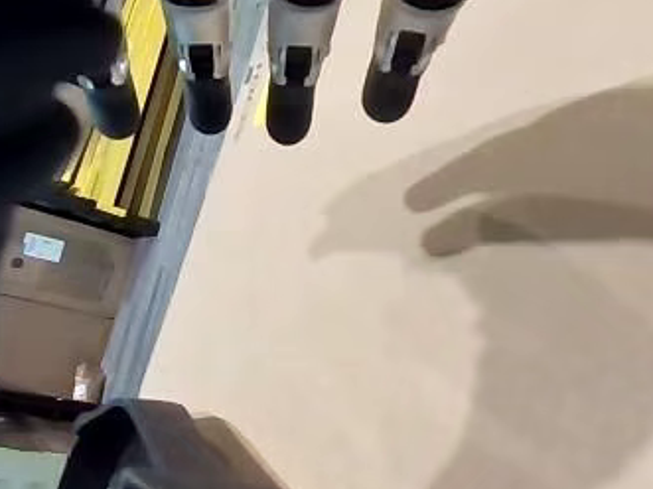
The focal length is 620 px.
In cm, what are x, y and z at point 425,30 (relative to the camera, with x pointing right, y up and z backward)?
(1.9, 4.3, -12.9)

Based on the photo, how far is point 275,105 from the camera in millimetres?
188

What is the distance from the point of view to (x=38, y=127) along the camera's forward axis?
87 millimetres

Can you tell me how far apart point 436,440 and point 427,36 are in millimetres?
101

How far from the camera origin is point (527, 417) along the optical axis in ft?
0.506

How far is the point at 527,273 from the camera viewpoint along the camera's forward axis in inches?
6.55

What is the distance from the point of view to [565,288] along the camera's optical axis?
0.157 meters

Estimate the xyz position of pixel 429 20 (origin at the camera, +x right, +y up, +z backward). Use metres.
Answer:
(0.020, 0.044, -0.126)

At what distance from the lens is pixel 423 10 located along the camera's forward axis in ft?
0.402

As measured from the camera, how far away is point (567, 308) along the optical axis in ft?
0.511

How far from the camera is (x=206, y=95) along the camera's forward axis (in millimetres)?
201

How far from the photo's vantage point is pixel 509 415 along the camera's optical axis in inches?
6.22

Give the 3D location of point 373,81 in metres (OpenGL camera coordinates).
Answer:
(0.012, 0.045, -0.175)
